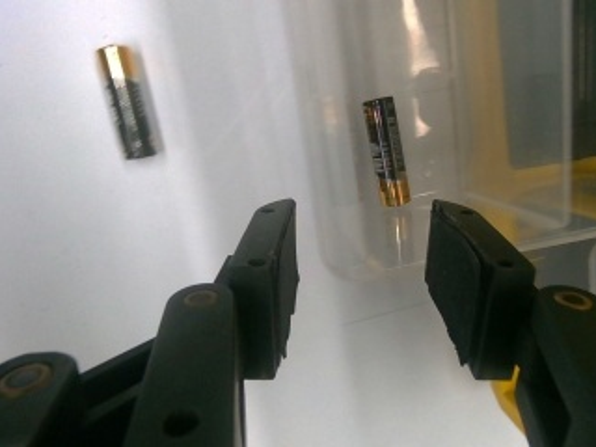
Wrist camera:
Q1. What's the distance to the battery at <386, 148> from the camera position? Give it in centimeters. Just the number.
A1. 19.1

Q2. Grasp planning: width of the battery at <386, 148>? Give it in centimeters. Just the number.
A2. 1.4

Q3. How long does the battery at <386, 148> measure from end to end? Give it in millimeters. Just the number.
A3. 52

